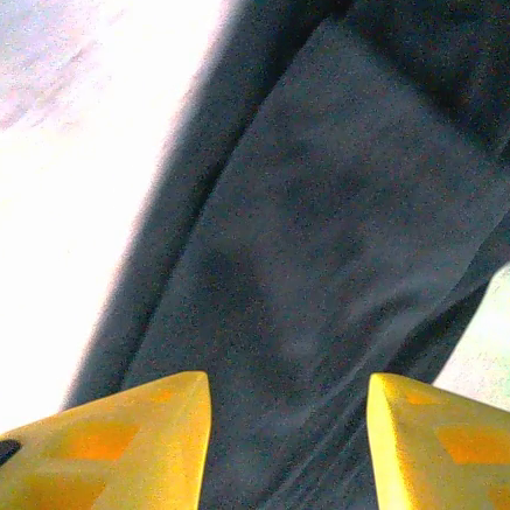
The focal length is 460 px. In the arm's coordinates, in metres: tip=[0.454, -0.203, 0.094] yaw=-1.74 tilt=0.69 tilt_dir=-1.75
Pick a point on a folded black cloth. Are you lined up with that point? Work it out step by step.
Folded black cloth: pixel (340, 240)
Where the gripper would land if lowered straight down: (144, 255)
Error right in the image ~ 0.066 m
Error up in the image ~ -0.008 m (as if seen from straight overhead; perspective puts the point's pixel above the landing spot)
Image right, in the arm's axes = (cos(yaw), sin(yaw)) = (cos(-1.74), sin(-1.74)) = (-0.168, -0.986)
Image up, in the arm's axes = (-sin(yaw), cos(yaw)) = (0.986, -0.168)
Move = error right * image right + error up * image up = 0.066 * (-0.168, -0.986) + (-0.008) * (0.986, -0.168) = (-0.019, -0.064) m
Target = tip + move = (0.454, -0.203) + (-0.019, -0.064) = (0.435, -0.267) m
Length of the move = sqrt((-0.019)**2 + (-0.064)**2) = 0.067 m
Lined up (within 0.02 m)? 0.067 >= 0.02, so no
